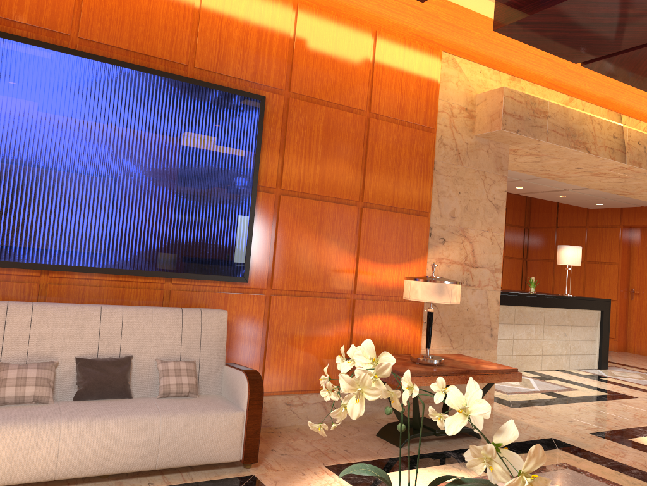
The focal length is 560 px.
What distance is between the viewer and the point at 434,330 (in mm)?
5325

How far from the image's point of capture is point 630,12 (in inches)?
157

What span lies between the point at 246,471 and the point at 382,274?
82.5 inches

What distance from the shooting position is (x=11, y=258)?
3.48 metres

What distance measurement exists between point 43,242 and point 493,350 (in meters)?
4.29

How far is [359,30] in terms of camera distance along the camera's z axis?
16.1 ft

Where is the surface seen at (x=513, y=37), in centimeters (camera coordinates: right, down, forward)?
(155, -149, 455)

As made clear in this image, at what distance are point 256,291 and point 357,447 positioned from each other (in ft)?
4.54

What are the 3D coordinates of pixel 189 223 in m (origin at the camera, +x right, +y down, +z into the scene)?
(-0.97, 0.02, 4.05)

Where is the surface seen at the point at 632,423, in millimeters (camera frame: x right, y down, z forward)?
(3110, 2033, 5630)

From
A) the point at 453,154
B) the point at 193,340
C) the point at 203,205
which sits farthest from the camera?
the point at 453,154

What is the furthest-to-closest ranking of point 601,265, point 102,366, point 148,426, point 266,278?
point 601,265 > point 266,278 > point 102,366 > point 148,426

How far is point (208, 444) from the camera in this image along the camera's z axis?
3365 mm

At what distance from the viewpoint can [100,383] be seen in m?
3.35

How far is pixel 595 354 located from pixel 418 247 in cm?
565

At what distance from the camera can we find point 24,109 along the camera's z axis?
3.53 m

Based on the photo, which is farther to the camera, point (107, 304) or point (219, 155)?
point (219, 155)

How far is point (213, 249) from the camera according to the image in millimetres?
4139

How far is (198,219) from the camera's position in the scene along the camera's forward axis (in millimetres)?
4083

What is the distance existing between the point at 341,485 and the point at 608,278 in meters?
10.6

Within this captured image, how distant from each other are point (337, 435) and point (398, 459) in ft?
1.94

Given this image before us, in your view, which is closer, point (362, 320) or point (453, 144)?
point (362, 320)
